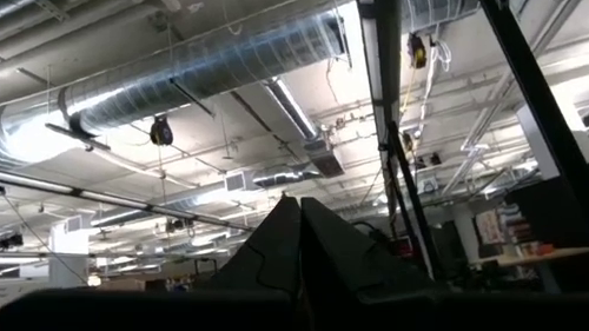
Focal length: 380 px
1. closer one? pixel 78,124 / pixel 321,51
Pretty sure it's pixel 321,51.
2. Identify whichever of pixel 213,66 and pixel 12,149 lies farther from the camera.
The more distant is pixel 12,149.
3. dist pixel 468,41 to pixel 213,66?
I get 2.40 m.
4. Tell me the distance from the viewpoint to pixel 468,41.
It's 3.52 m away.
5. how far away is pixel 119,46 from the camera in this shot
About 2.68 m.
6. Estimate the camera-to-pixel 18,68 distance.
Around 2.53 m.
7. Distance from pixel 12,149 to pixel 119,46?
That's roughly 1.31 m.
